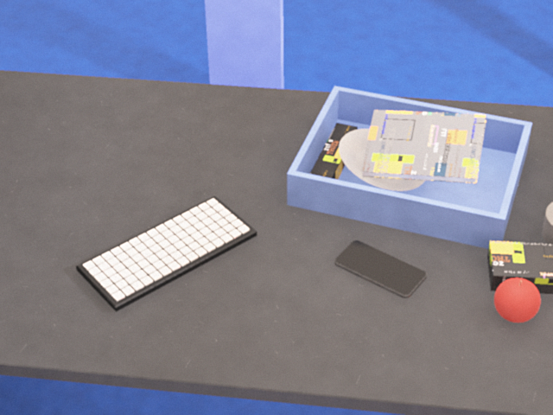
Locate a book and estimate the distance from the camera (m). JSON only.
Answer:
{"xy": [424, 146], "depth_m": 1.967}

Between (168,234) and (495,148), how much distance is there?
0.680 metres

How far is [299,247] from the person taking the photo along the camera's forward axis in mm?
1897

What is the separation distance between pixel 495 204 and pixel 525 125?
18.1 centimetres

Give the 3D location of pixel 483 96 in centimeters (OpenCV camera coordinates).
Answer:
(69.9, -37.5, 357.2)

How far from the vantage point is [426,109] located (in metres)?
2.098

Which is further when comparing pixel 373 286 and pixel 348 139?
pixel 348 139

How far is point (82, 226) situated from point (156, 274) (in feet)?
0.686

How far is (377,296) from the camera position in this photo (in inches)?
71.00

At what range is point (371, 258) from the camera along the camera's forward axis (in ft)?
6.112

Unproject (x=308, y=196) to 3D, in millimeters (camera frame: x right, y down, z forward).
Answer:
(58, -20, 1956)

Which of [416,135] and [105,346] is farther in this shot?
[416,135]

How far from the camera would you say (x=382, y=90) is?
11.830 feet

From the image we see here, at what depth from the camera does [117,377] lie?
5.513 ft

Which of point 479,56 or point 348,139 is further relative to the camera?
point 479,56

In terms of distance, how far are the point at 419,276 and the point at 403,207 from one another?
138 millimetres

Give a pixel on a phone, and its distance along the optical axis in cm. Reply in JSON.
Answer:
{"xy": [380, 269], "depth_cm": 184.1}

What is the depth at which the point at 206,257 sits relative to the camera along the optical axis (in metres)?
1.861

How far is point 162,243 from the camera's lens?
1.885 m
